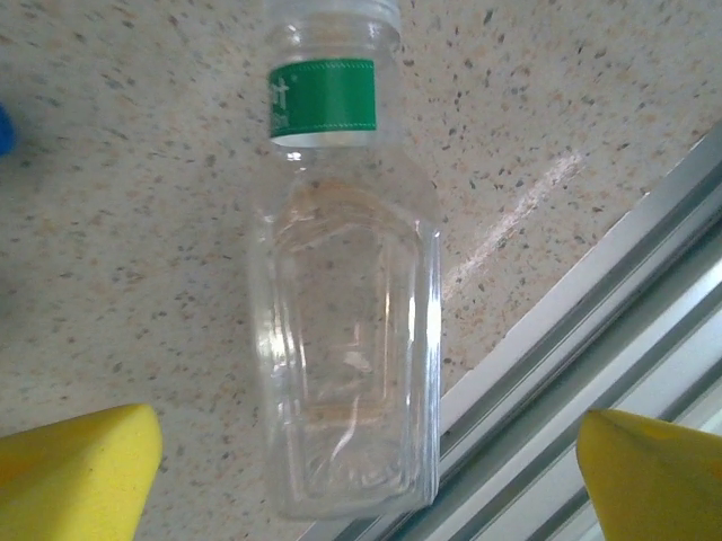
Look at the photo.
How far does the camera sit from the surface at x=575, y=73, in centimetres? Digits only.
16.7
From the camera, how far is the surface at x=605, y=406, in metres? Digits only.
0.195
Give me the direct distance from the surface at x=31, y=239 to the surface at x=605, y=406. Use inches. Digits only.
9.6
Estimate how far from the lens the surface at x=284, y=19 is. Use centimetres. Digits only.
11.5
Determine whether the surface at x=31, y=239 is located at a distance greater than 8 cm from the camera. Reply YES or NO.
YES
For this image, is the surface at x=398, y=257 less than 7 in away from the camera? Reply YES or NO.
YES
